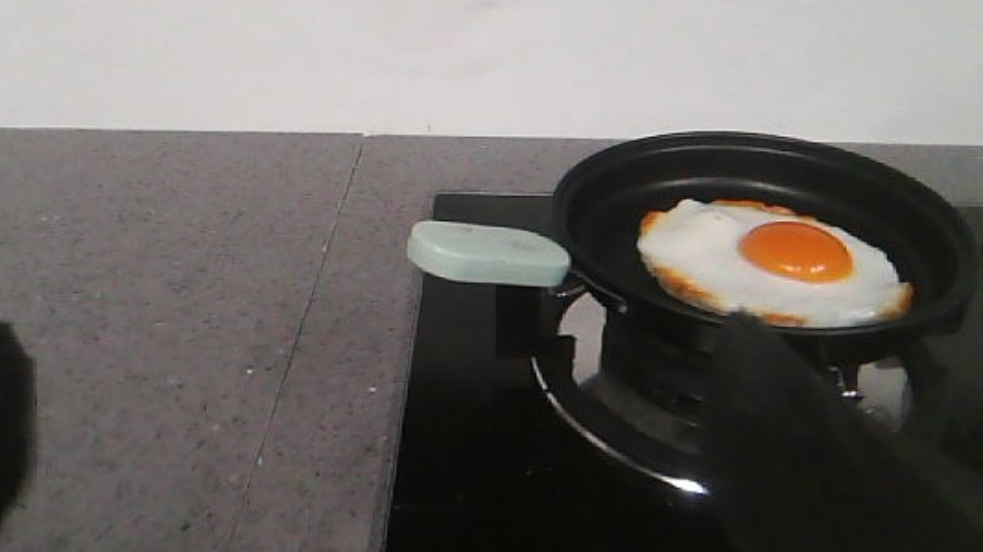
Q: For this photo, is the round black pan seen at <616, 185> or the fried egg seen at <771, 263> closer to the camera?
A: I'd say the fried egg.
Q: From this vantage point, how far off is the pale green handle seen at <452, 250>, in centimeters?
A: Close to 31.5 centimeters.
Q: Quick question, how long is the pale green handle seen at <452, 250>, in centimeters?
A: Maybe 6.3 centimeters.
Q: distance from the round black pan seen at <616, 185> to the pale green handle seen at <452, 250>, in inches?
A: Around 6.4 inches.
